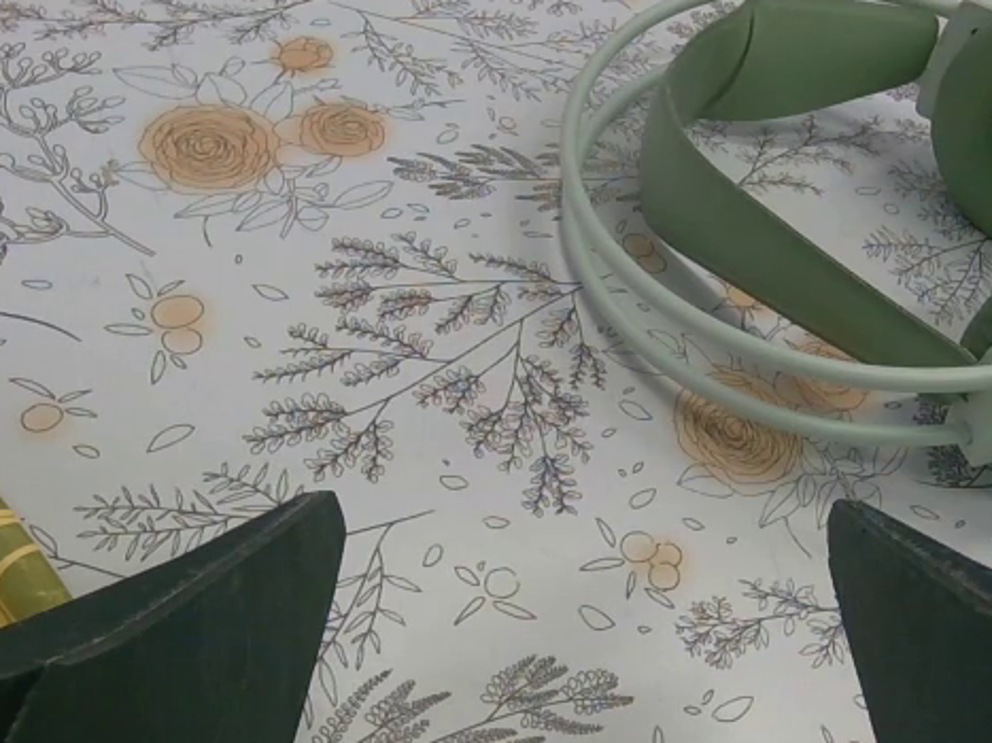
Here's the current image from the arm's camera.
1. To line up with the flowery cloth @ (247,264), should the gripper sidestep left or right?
Left.
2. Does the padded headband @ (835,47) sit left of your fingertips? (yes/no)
No.
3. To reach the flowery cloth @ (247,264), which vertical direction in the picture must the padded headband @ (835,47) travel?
Down.
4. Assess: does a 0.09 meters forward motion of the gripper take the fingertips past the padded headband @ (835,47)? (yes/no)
No.
